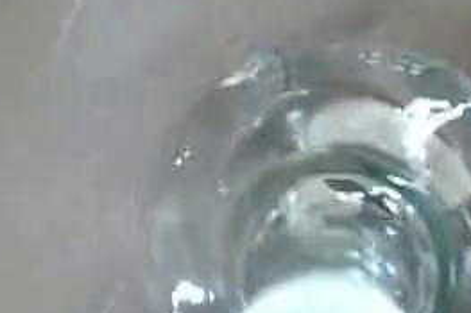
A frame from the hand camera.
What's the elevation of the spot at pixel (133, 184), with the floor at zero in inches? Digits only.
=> 0.0
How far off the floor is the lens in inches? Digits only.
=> 6.7
